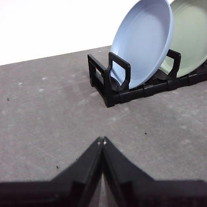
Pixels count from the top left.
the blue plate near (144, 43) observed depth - 0.421 m
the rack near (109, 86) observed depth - 0.383 m
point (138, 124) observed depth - 0.333 m
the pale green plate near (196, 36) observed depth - 0.433 m
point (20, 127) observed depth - 0.357 m
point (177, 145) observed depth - 0.286 m
